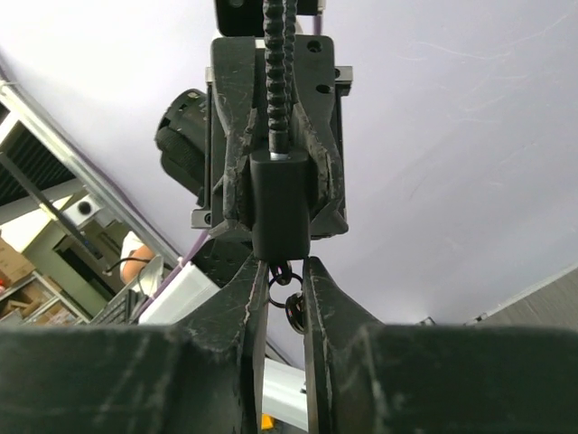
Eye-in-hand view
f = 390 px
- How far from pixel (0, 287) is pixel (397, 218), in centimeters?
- I get 384.0 cm.
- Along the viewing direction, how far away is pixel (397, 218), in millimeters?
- It's 664 mm away.
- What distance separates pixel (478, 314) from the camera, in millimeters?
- Depth: 702 mm.
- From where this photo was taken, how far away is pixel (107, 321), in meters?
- Looks like 0.774 m.
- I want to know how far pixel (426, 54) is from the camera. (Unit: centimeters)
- Maybe 56.6 cm.
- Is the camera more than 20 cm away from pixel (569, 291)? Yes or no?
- yes
